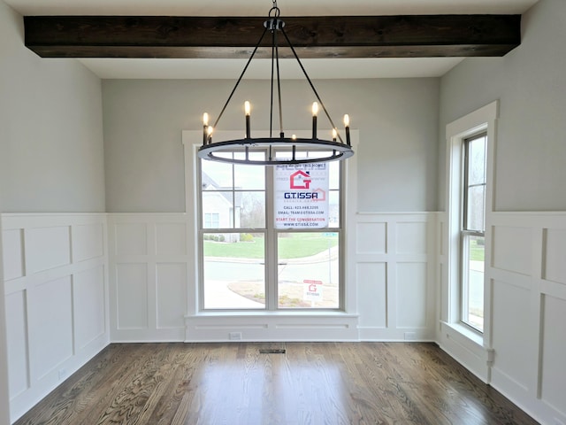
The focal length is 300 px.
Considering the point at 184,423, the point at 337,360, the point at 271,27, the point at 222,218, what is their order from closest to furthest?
the point at 271,27 → the point at 184,423 → the point at 337,360 → the point at 222,218

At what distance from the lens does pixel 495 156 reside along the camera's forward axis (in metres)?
2.52

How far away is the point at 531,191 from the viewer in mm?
2191

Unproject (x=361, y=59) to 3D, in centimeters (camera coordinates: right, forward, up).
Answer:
(75, 288, 145)

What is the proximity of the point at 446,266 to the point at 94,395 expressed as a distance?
346cm

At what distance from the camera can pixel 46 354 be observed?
2455 mm

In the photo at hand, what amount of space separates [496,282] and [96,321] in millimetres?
3821

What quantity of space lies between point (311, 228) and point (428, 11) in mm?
2212

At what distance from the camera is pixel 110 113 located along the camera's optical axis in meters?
3.31

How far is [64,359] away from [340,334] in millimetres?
2676

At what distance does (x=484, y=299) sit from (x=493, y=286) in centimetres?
17

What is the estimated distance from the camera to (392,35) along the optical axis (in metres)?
2.31

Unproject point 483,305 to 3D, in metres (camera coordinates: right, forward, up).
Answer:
(1.82, 2.75, -0.85)

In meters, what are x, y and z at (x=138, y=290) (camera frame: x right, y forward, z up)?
(-1.62, 3.38, -0.88)

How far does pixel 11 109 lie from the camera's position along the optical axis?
2184 millimetres

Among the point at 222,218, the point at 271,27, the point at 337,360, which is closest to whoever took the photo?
the point at 271,27

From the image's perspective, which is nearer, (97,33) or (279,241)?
(97,33)

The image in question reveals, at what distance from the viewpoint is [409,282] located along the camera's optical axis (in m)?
3.40

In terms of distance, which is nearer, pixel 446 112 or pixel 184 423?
pixel 184 423

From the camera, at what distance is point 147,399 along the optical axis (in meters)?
2.38

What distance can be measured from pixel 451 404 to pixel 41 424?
3003 mm

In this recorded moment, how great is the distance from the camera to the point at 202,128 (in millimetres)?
3311

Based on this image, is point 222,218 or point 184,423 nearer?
point 184,423
